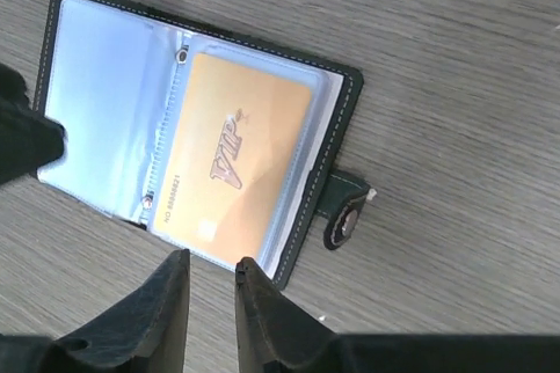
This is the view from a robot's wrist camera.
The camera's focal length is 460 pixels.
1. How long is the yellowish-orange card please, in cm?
8.4 cm.
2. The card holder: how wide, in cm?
10.1 cm.
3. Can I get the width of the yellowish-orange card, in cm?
5.3 cm.
